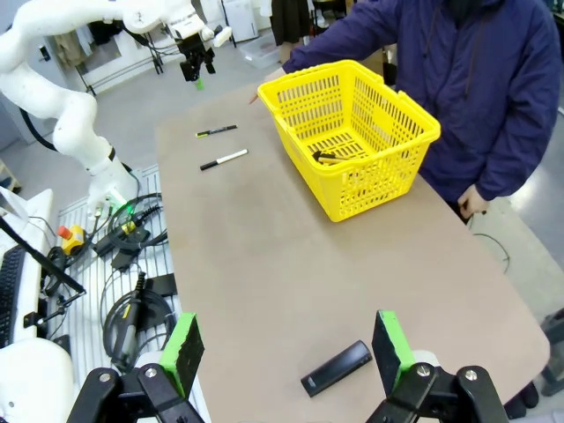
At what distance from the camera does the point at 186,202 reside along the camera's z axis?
0.773m

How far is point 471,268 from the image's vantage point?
536 millimetres

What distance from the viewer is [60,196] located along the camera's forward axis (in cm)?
246.9

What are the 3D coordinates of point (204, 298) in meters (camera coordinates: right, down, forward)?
(-0.151, 0.153, 0.598)

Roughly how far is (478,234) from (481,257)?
1268 millimetres

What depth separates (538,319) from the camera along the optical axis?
121.6 centimetres

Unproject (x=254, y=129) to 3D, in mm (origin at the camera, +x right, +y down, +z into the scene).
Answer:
(-81, -268, 915)

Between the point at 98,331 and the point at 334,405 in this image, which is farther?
the point at 98,331

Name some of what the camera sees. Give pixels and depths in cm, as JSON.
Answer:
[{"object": "yellow basket", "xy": [349, 132], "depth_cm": 81.8}, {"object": "white-and-black pen", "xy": [224, 159], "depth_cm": 84.1}, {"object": "black stapler", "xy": [336, 368], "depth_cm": 43.8}]

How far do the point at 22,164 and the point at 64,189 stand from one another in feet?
4.990

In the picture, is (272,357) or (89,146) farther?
(89,146)

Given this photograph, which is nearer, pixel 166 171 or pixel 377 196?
pixel 377 196

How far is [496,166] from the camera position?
1.979 feet

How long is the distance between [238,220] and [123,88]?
154.91 inches

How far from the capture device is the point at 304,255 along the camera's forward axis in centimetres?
62.3

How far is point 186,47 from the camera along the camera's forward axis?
70.9cm

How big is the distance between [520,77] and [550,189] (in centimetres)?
186.9

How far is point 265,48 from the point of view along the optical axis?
331.9cm
